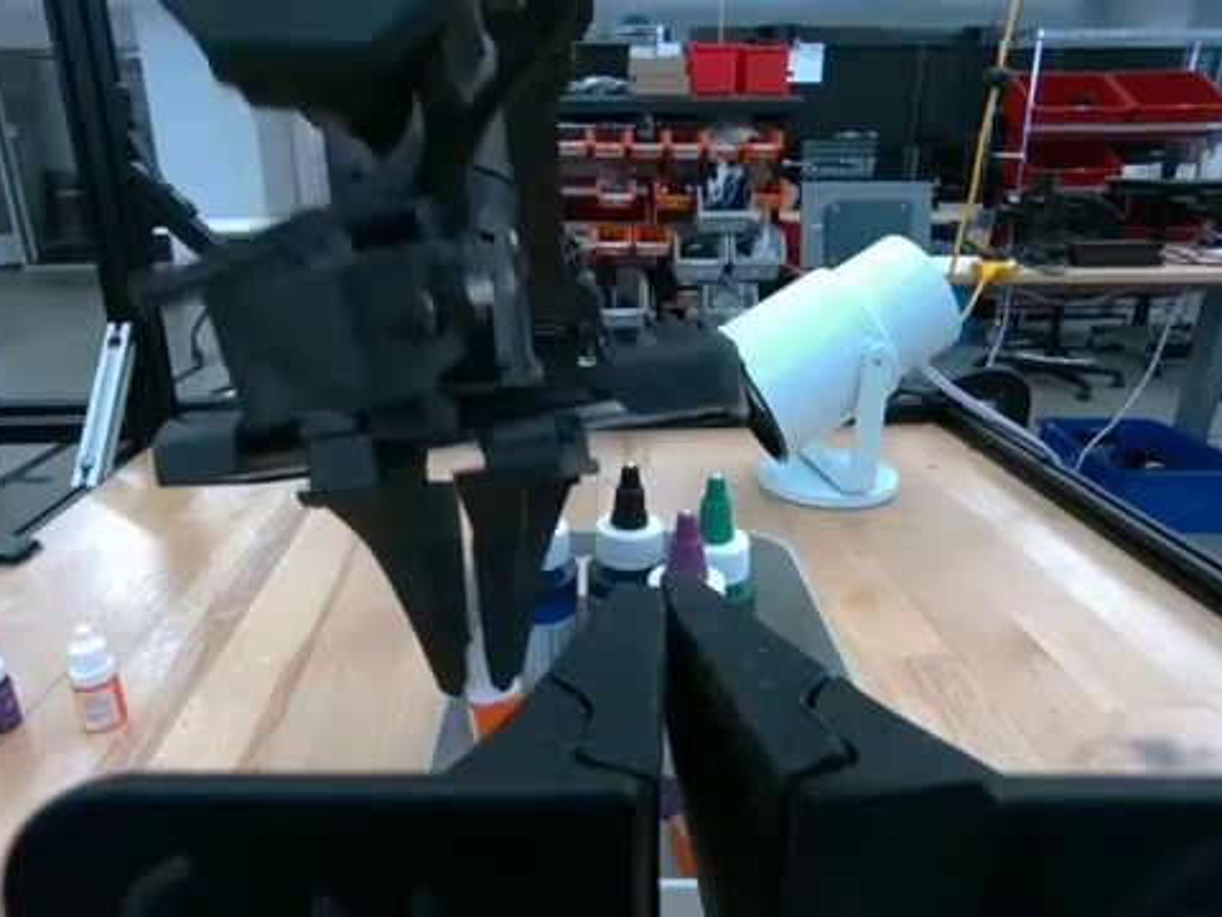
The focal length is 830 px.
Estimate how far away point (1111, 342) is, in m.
3.659
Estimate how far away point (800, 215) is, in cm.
229.2
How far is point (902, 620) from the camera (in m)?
0.451
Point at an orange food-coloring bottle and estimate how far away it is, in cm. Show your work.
Pixel: (92, 666)
Edge pixels: (80, 627), (106, 730)
Size in the image = sqrt((106 - 80)**2 + (730 - 627)**2) = 106 px
Real size ~ 4.8 cm
Distance = focal length * real size / size in the image = 830 * 4.8 / 106 = 37.6 cm
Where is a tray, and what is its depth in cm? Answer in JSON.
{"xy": [787, 602], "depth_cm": 32.7}
